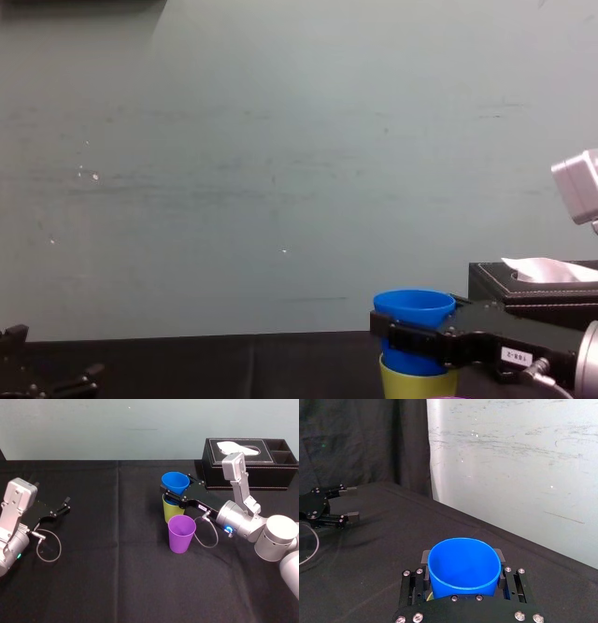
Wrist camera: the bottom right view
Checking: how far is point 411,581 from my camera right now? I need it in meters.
0.154 meters.
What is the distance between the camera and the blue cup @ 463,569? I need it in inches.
7.5 inches.
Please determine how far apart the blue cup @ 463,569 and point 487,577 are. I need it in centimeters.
2.7 centimeters.
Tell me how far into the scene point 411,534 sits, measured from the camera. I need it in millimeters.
425 millimeters.
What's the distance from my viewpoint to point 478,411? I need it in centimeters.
68.4 centimeters.
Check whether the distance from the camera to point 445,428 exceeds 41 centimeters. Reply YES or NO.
YES.
